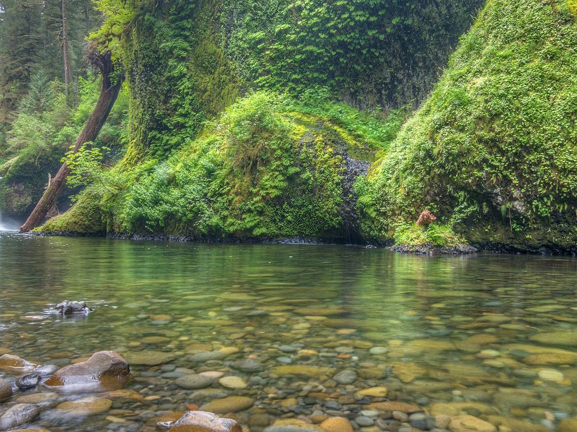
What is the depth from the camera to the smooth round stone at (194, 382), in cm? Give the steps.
Opposite edges: (175, 381), (213, 381)
True size across the line of sight ≈ 18.1 cm
Apparent size = 213 - 175 = 38 px
Focal length ≈ 440 px
Depth = focal length · true size / apparent size = 440 · 18.1 / 38 = 209.6 cm
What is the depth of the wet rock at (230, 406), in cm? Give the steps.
Opposite edges: (199, 409), (254, 400)
True size across the line of sight ≈ 22.7 cm
Apparent size = √((254 - 199)² + (409 - 400)²) = 56 px
Depth = focal length · true size / apparent size = 440 · 22.7 / 56 = 178.4 cm
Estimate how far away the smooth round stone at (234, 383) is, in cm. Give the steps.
Opposite edges: (218, 380), (247, 384)
True size across the line of sight ≈ 13.7 cm
Apparent size = √((247 - 218)² + (384 - 380)²) = 29 px
Depth = focal length · true size / apparent size = 440 · 13.7 / 29 = 207.9 cm
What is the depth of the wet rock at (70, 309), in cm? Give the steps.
Opposite edges: (54, 308), (89, 308)
True size across the line of sight ≈ 28.2 cm
Apparent size = 89 - 54 = 35 px
Depth = focal length · true size / apparent size = 440 · 28.2 / 35 = 354.5 cm
